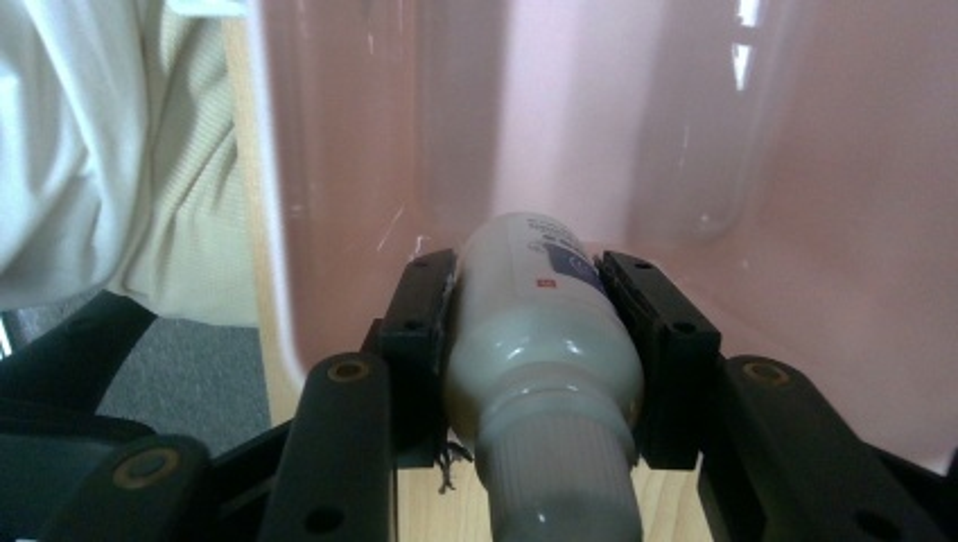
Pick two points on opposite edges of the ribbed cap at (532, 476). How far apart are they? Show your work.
Real size ≈ 1.8 cm
Edges: (482, 476), (626, 476)
Size in pixels = 626 - 482 = 144 px
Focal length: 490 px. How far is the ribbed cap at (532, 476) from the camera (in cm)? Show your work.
Depth = focal length × real size / size in pixels = 490 × 1.8 / 144 = 6.1 cm
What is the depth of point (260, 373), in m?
1.00
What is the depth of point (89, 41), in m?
0.20
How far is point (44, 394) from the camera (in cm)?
33.7
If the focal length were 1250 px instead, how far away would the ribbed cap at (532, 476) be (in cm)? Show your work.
Depth = focal length × real size / size in pixels = 1250 × 1.8 / 144 = 15.6 cm
